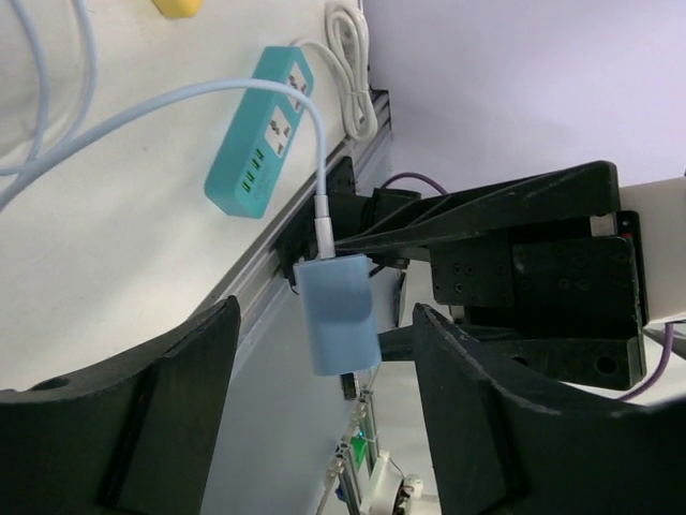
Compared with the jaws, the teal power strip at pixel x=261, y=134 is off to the left.
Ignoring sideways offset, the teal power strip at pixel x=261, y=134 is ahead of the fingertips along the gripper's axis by 8.6 in.
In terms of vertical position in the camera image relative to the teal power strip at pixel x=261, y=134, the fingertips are further down.
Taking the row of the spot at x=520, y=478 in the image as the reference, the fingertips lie above it.
